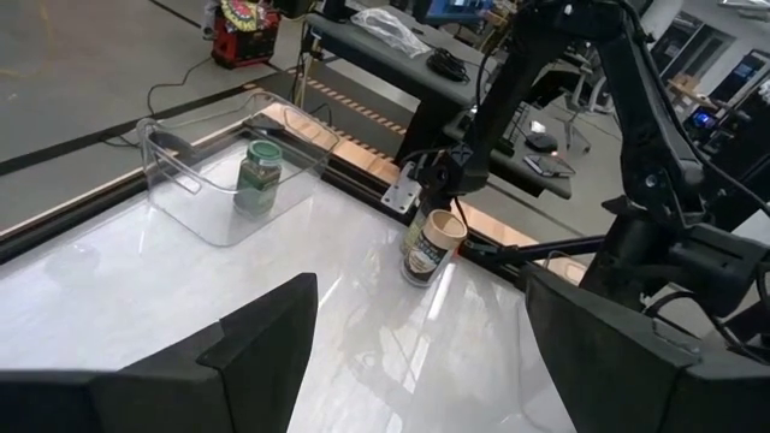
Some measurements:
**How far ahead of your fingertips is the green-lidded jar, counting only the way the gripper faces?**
40.9 cm along the approach axis.

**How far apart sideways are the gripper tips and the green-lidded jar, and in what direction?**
It comes to 18.0 cm to the left.

